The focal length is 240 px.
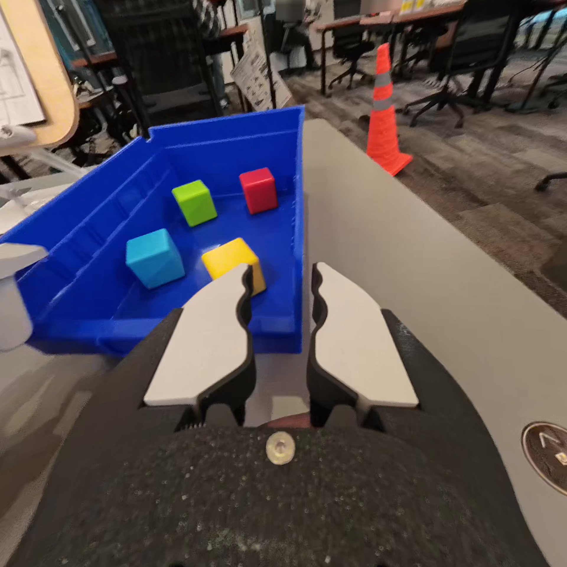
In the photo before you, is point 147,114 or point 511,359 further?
point 147,114

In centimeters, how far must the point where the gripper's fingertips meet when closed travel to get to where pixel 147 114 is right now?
185.0

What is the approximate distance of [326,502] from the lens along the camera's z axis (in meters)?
0.042

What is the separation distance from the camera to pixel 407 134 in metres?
2.224

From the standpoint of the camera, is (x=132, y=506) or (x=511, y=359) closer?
(x=132, y=506)

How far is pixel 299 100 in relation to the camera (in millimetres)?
3603

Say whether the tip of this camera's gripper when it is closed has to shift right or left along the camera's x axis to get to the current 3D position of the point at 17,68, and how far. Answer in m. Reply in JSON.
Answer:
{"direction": "left", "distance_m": 0.320}

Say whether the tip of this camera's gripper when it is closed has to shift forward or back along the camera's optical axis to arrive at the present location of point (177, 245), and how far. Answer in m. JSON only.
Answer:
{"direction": "forward", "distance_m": 0.159}

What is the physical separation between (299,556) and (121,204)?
0.312 m

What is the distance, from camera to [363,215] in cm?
30.2

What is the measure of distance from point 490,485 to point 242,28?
2370 mm

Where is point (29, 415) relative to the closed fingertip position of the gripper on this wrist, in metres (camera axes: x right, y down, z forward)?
(-0.196, 0.112, 0.041)

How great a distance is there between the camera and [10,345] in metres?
0.151

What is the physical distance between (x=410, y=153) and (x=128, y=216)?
91.35 inches

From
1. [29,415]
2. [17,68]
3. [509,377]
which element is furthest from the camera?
[17,68]

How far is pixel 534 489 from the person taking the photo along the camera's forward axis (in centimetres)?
12.3

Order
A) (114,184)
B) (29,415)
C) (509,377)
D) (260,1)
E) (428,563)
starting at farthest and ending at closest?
(260,1)
(114,184)
(29,415)
(509,377)
(428,563)

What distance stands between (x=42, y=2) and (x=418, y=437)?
6.276 metres

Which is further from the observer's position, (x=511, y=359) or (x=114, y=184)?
(x=114, y=184)

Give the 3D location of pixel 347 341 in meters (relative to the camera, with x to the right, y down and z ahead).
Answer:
(0.021, 0.019, 0.079)

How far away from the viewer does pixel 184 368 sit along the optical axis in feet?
0.228

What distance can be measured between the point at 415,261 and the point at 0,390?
1.285 feet

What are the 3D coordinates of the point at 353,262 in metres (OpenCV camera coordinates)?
(0.073, -0.021, 0.249)

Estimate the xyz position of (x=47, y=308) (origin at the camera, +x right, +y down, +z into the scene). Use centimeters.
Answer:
(-18.3, 1.9, 18.4)

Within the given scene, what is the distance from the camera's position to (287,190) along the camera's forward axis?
35.5cm

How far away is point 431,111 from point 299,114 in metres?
3.180

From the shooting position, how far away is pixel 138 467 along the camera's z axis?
46mm
